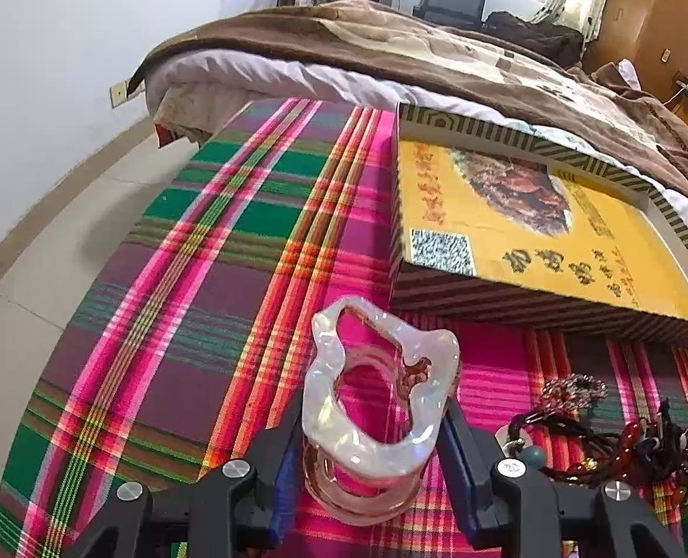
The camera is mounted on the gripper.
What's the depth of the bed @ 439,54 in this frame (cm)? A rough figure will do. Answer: Approximately 88 cm.
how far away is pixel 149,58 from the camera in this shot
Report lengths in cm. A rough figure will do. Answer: Approximately 61 cm.
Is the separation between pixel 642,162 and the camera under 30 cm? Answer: No
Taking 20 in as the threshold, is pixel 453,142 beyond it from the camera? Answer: No
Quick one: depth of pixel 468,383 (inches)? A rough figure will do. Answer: Maybe 6 in.
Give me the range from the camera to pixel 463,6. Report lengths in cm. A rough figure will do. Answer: 196 cm from the camera.
